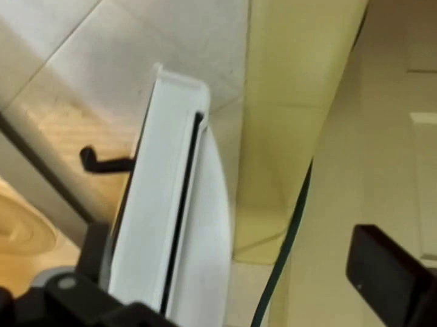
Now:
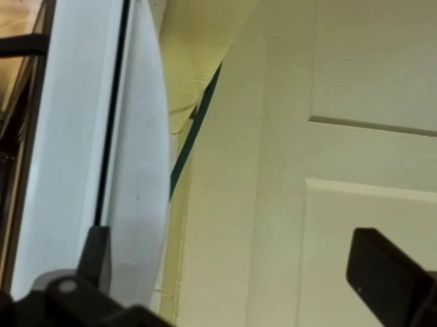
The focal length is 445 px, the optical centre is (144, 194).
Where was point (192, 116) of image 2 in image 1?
[282, 246]
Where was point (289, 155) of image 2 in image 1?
hidden
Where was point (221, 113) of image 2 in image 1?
[318, 246]
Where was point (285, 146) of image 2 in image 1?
hidden
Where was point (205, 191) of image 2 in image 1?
[305, 324]
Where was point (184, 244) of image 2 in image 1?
out of view
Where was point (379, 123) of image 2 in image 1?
out of view
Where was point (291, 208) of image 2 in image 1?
out of view
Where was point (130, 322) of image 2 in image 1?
on the gripper
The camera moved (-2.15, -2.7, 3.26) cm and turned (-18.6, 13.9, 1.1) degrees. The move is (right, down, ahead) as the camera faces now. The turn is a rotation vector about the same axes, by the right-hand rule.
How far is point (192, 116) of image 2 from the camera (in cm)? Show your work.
In image 1: (282, 246)
Lens distortion: small
Corrected for the turn = (282, 246) rotated by (18.6, -13.9, -1.1) degrees = (170, 99)
Parallax in x = 170 - 192 = -22 px
Pixels from centre = 170 - 144 = 26 px
Depth = (focal length * move right - pixels from centre * move ahead) / parallax = (445 * (-2.15) - 26 * 3.26) / (-22) = (-956.75 - 84.76) / (-22) = -1041.51 / (-22) = 47.3 cm
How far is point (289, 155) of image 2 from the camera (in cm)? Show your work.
In image 1: hidden, so can't triangulate
Depth ≈ 68.5 cm
